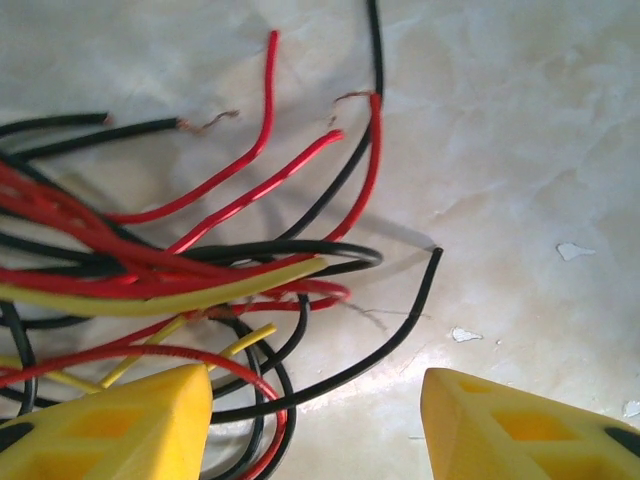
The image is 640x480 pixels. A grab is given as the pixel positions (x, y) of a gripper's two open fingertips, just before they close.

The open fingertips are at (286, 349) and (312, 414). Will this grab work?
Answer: Yes

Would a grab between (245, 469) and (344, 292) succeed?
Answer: No

